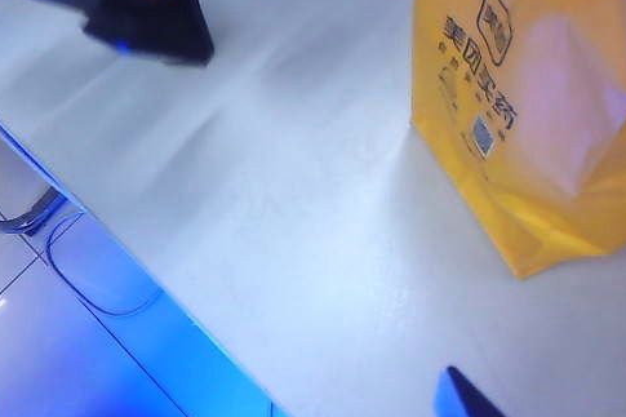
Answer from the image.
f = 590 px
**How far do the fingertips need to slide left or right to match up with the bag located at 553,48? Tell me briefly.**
Roughly 8 centimetres to the right.

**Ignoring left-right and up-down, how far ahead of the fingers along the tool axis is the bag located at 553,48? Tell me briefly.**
Approximately 8 centimetres.

